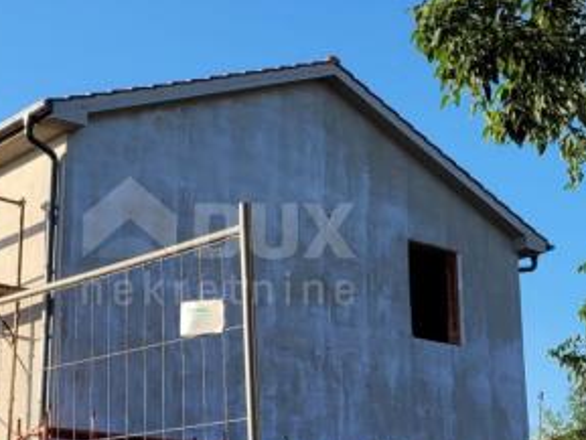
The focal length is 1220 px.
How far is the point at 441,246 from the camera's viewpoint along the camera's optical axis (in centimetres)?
1812

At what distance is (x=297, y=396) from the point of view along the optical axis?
15331mm

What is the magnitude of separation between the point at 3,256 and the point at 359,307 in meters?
4.83

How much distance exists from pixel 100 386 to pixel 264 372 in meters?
2.39

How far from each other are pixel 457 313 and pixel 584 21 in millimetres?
10709

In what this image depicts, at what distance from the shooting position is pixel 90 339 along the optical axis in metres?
13.4

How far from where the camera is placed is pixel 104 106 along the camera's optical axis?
14.3m

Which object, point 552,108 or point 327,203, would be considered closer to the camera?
point 552,108

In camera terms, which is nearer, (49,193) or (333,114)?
(49,193)

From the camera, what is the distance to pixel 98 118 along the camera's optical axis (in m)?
14.5

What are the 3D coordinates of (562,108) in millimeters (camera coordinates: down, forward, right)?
(-697, 7770, 1682)

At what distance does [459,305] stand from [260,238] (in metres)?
3.78

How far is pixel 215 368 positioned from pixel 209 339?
1.65 ft

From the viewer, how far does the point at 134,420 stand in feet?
46.4

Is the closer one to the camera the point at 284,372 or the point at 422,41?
the point at 422,41

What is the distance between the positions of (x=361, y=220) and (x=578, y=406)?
43.6 feet

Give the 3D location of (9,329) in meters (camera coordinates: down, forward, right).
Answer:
(1.28, 14.00, -3.31)

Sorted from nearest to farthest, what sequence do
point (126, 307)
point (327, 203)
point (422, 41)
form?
1. point (422, 41)
2. point (126, 307)
3. point (327, 203)

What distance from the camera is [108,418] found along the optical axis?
12867mm

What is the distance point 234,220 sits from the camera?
15399mm

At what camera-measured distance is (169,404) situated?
554 inches

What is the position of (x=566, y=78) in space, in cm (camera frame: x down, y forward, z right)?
(-87, 766, 168)

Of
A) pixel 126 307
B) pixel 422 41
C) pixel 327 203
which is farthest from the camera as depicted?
pixel 327 203
